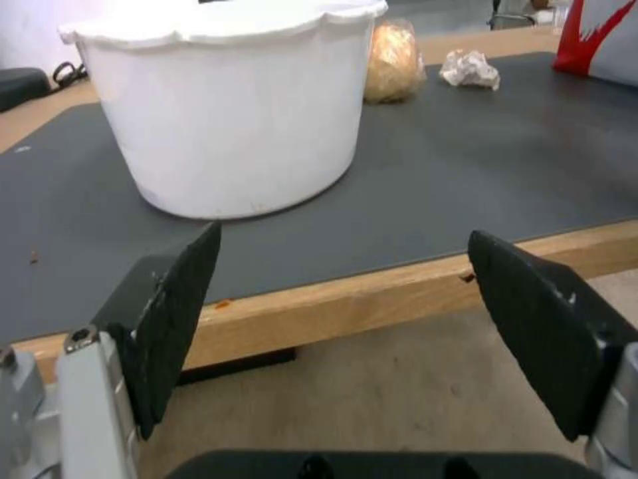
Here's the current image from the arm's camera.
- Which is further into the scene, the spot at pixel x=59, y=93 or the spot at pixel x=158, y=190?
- The spot at pixel x=59, y=93.
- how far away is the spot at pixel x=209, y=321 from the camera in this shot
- 16.1 centimetres.
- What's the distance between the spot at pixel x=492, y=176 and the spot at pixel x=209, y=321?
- 21.6 centimetres.
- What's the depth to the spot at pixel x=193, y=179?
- 19.8 centimetres.
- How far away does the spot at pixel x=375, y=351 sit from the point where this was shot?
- 113.0 centimetres.
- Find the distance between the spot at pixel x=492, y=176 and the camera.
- 24.7 centimetres.
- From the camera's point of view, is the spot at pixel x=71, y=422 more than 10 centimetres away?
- No.
